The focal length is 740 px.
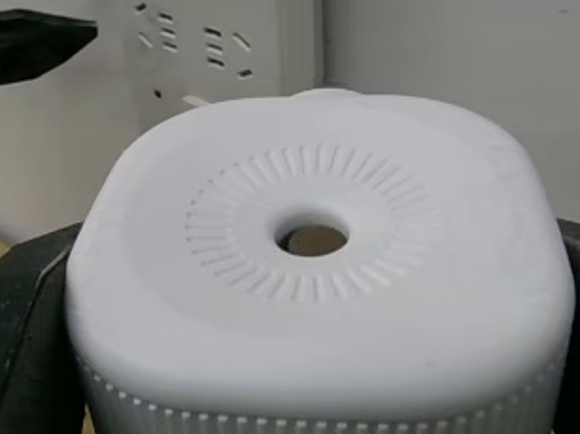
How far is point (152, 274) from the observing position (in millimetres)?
79

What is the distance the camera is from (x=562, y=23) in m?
0.218

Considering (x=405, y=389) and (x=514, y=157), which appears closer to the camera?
(x=405, y=389)

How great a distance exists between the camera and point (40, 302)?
77 millimetres

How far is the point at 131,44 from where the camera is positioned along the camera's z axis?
284mm

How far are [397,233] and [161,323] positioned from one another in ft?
0.094

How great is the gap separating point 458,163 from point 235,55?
0.174m

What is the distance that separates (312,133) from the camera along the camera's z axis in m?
0.101

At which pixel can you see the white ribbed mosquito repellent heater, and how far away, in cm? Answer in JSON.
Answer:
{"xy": [320, 329], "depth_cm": 7.2}

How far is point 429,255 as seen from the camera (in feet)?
0.264

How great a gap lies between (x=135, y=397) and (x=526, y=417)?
0.037 metres

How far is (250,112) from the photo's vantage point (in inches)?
4.17

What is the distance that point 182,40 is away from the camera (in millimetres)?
269

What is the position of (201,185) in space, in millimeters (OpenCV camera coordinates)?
(-11, -4, 93)

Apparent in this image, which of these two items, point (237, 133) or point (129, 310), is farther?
point (237, 133)

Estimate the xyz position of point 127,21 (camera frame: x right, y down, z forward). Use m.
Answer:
(-0.063, -0.075, 0.279)
